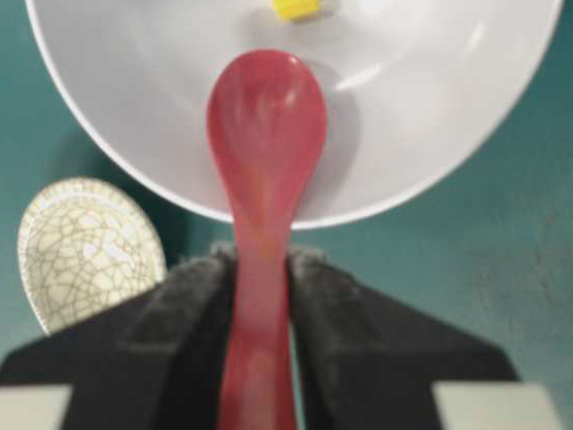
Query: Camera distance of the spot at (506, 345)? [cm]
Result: approx. 26.7 centimetres
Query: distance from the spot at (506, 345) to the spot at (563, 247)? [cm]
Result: approx. 4.5 centimetres
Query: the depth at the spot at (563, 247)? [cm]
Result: approx. 25.2 centimetres
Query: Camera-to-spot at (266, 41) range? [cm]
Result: approx. 23.9 centimetres
